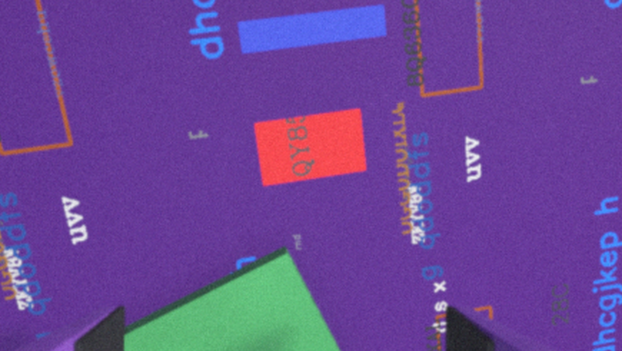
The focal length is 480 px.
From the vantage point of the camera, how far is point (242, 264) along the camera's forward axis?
20.8 cm

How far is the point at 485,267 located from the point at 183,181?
143mm

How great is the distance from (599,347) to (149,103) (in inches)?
9.67

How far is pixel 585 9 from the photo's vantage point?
206mm

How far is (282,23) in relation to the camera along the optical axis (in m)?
0.19

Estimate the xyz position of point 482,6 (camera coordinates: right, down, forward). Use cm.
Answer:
(7.1, -7.0, 19.9)

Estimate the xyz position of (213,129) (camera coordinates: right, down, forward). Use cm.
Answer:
(-4.0, -1.9, 19.4)

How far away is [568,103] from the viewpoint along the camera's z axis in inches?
8.43

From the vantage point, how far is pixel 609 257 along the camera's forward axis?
234mm

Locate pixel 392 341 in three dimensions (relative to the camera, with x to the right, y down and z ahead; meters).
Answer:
(0.038, 0.078, 0.227)

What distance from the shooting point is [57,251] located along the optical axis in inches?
7.68

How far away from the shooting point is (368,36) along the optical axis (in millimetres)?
195

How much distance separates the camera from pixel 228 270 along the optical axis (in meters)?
0.21

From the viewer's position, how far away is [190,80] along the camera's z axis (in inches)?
7.41
